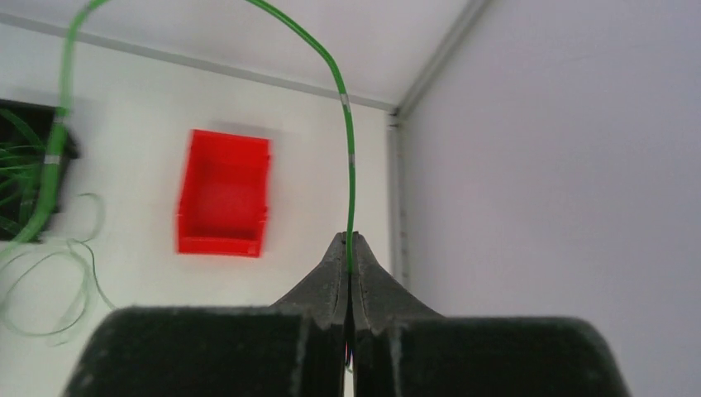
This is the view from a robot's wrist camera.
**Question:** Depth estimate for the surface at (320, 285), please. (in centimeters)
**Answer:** About 8.9 centimeters.

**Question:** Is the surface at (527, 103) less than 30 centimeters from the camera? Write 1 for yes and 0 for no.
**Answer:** 0

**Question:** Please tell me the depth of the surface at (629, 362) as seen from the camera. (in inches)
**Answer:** About 12.0 inches.

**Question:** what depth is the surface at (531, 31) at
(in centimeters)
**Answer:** About 47.4 centimeters.

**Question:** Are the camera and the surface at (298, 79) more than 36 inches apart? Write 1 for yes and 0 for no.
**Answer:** 0

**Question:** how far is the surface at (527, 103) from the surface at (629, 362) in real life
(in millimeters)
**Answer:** About 309 millimeters.

